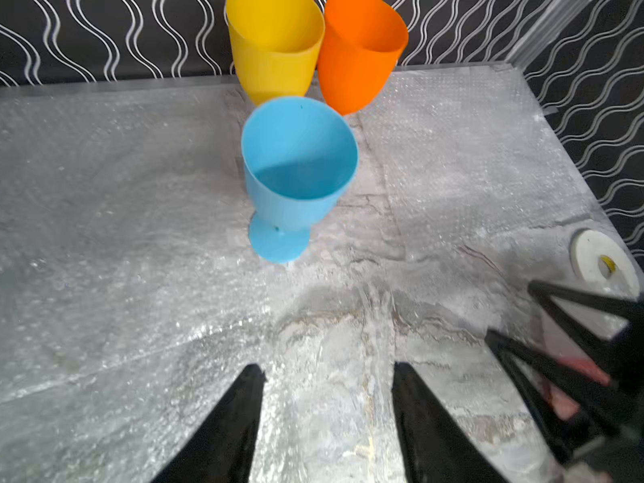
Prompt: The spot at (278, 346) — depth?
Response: Estimated at 0.300 metres.

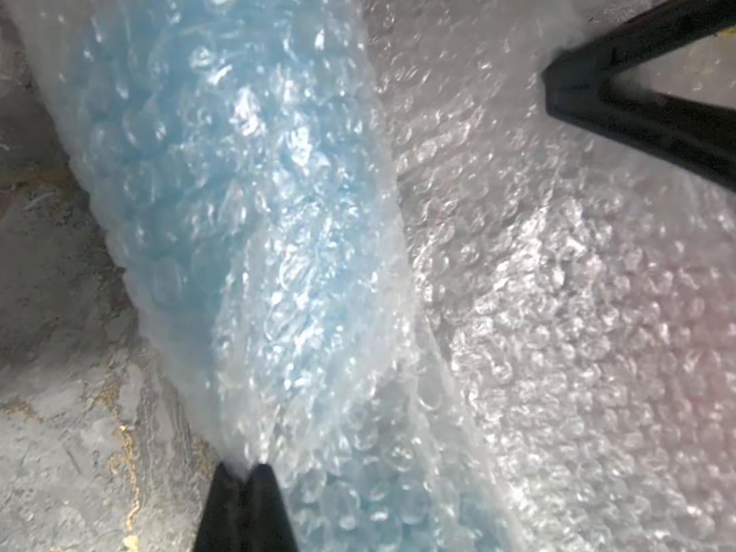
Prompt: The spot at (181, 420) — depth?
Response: Estimated at 0.158 metres.

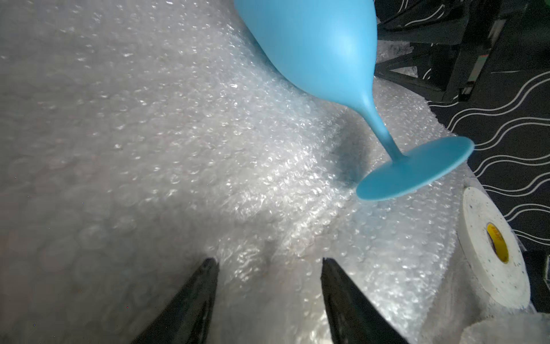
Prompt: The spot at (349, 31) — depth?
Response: Estimated at 0.117 metres.

